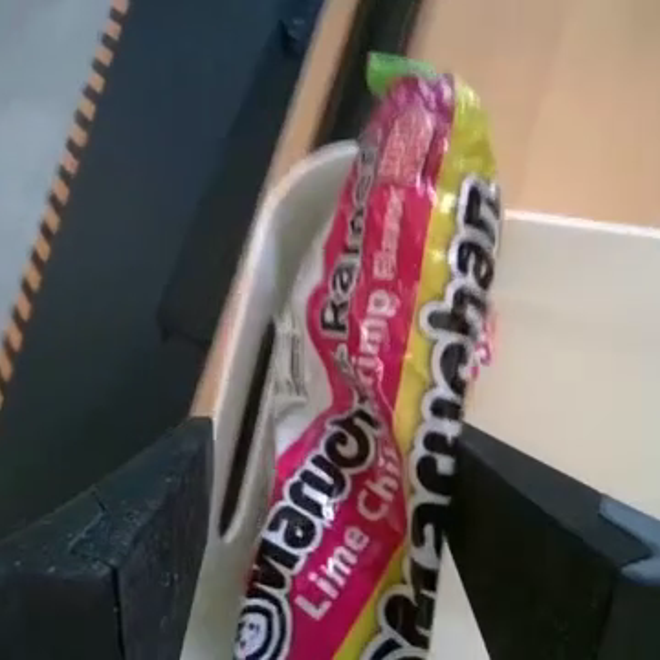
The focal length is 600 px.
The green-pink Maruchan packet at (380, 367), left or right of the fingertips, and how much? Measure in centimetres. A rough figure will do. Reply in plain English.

That's 1 centimetre to the right.

